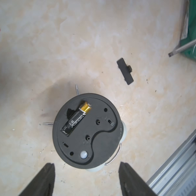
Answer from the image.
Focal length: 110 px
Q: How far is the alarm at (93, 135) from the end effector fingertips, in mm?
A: 85 millimetres, roughly.
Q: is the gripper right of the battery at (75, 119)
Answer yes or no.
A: Yes
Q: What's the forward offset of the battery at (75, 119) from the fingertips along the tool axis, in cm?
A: Still 7.6 centimetres.
